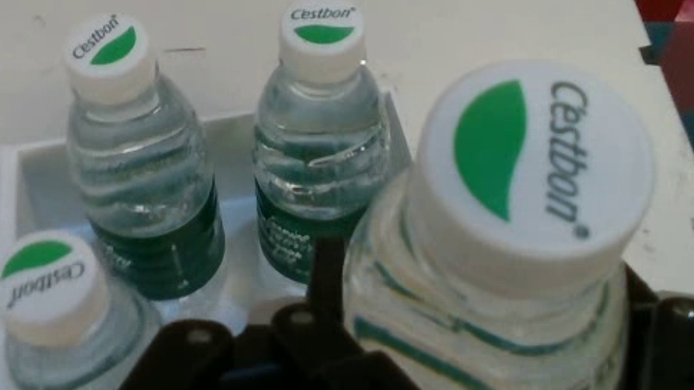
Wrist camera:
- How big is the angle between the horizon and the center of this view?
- 58°
